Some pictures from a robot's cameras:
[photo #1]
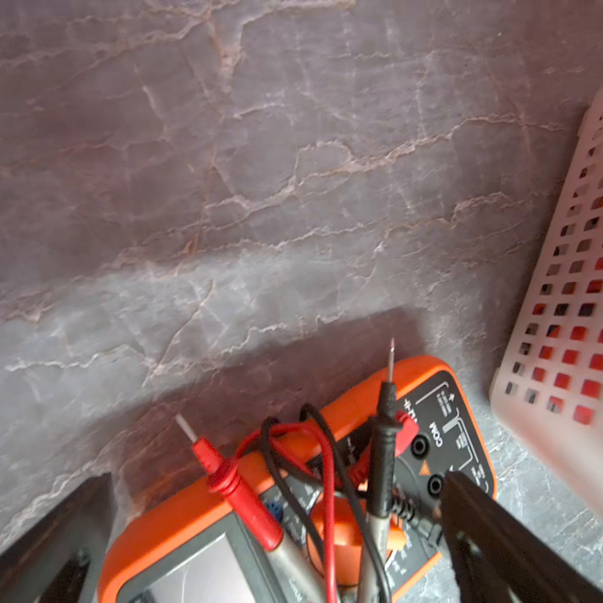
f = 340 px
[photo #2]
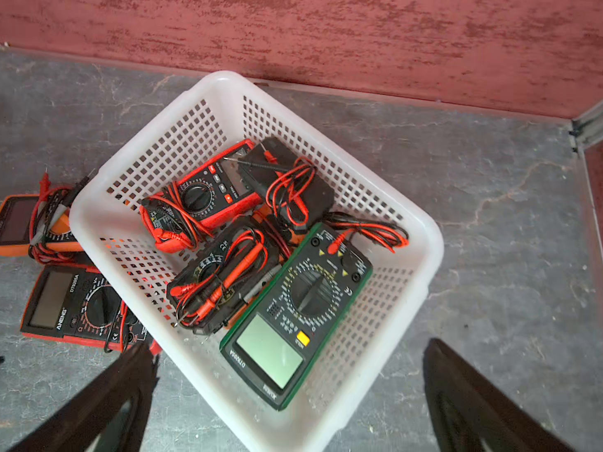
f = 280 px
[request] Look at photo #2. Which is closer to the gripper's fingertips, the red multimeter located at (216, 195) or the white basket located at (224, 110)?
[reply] The red multimeter
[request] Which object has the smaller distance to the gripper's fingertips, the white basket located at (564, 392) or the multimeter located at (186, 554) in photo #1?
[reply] The multimeter
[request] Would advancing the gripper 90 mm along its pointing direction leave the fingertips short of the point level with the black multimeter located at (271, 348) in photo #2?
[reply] Yes
